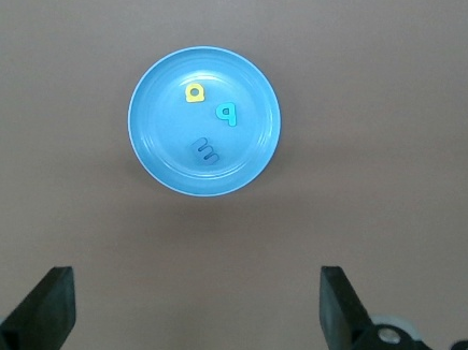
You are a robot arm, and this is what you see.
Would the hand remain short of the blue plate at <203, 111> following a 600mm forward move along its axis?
no

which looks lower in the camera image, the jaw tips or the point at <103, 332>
the point at <103, 332>

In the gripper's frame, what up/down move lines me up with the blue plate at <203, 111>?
37mm up

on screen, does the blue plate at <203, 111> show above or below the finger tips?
above

